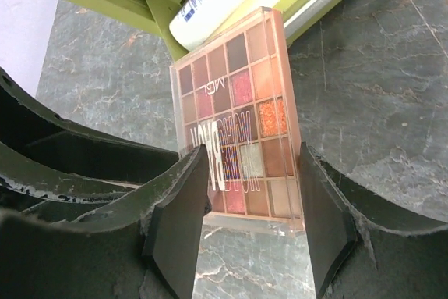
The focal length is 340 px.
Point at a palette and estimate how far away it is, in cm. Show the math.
Location: (231, 79)
Endpoints: (223, 33), (250, 218)
Span in pixels = √((250 - 223)² + (218 - 33)²) = 187 px
Actual span ≈ 10.0 cm
Depth = focal length × actual span / span in pixels = 340 × 10.0 / 187 = 18.2 cm
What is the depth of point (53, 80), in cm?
58.1
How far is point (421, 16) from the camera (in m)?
0.242
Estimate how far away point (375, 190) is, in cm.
24.5
